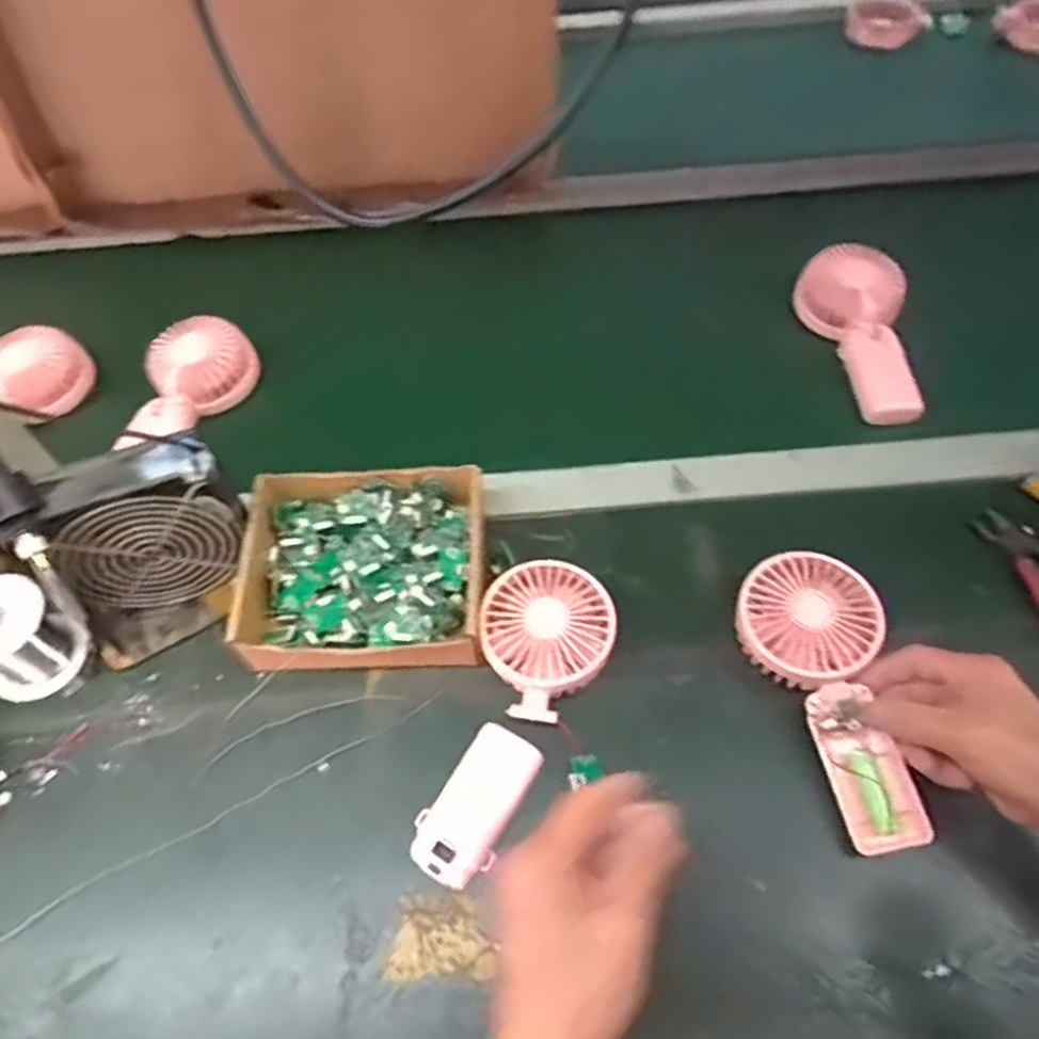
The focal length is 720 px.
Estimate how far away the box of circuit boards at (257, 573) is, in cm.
51.6
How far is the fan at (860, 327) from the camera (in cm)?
65.3
